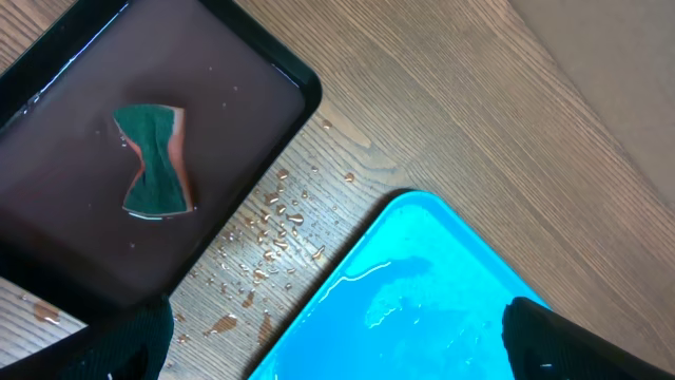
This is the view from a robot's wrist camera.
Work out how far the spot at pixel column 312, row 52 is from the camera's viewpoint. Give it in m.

0.34m

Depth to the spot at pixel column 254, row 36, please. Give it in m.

0.31m

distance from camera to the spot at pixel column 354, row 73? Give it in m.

0.36m

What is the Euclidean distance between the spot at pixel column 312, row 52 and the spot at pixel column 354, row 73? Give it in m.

0.05m

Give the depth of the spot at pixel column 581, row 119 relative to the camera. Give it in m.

0.45m

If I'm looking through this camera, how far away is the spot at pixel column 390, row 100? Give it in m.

0.37m

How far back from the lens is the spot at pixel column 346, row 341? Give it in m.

0.36m

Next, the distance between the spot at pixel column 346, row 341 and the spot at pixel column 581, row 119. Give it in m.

0.42m

